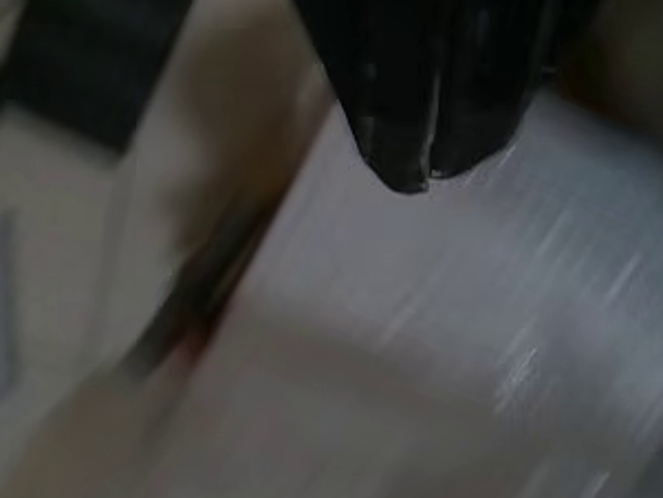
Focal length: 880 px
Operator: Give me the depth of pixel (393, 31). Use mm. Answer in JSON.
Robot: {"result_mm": 78}
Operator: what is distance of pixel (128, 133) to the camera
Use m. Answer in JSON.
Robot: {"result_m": 0.848}
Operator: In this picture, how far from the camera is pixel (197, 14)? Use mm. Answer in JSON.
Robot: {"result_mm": 812}
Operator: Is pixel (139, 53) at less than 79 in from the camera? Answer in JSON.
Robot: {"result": true}
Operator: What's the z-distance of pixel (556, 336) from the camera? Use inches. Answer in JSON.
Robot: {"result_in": 17.0}
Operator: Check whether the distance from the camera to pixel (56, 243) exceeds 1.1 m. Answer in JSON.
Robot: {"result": false}
